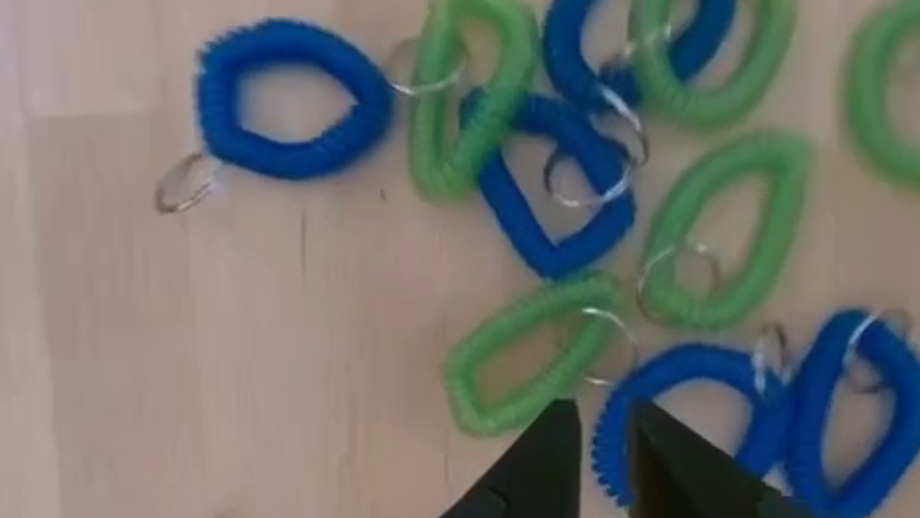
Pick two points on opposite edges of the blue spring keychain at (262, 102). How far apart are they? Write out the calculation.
Real span: about 4.2 cm
Edge pixels: (244, 27), (281, 178)
Span in pixels = sqrt((281 - 244)^2 + (178 - 27)^2) = 155 px
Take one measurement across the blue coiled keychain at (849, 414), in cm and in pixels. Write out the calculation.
Real span: about 3.9 cm
Edge pixels: (796, 382), (917, 455)
Span in pixels = sqrt((917 - 796)^2 + (455 - 382)^2) = 141 px
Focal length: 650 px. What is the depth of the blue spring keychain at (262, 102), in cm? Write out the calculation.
Distance from the camera = focal length * real span / span in pixels = 650 * 4.2 / 155 = 17.6 cm
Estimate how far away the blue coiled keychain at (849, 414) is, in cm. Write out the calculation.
Distance from the camera = focal length * real span / span in pixels = 650 * 3.9 / 141 = 18.0 cm
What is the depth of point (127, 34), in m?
0.19
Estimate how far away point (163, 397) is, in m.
0.20
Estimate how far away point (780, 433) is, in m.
0.18
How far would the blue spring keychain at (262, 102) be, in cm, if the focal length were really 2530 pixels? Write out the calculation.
Distance from the camera = focal length * real span / span in pixels = 2530 * 4.2 / 155 = 68.6 cm
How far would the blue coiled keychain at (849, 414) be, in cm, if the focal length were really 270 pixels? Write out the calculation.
Distance from the camera = focal length * real span / span in pixels = 270 * 3.9 / 141 = 7.5 cm
